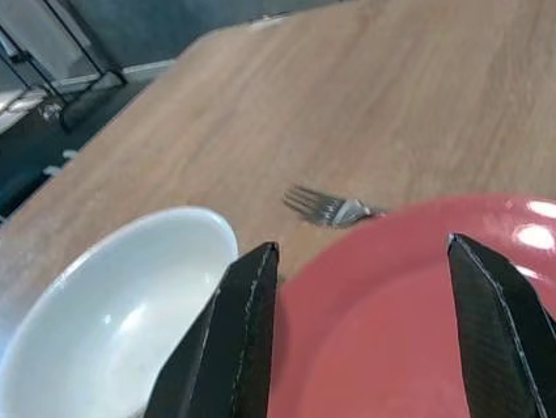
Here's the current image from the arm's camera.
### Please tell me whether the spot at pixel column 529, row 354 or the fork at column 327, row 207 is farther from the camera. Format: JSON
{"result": "fork at column 327, row 207"}

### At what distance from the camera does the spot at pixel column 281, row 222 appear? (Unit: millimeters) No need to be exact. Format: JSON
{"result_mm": 363}

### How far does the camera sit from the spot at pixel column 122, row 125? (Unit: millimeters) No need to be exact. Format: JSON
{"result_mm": 667}

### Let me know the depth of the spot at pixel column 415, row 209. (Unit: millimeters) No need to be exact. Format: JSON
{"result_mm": 283}

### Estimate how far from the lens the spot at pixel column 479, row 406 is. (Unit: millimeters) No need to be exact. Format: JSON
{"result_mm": 86}

